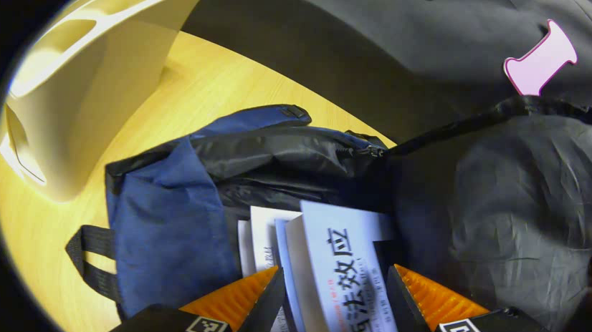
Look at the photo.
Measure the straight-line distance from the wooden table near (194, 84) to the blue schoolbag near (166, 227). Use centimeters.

25.3 cm

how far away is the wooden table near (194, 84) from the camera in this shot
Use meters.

0.307 m

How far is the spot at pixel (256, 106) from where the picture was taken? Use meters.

0.352 m

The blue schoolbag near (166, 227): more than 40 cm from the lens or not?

nope

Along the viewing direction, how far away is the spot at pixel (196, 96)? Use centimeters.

29.6 cm

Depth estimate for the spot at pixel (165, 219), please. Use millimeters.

158 mm

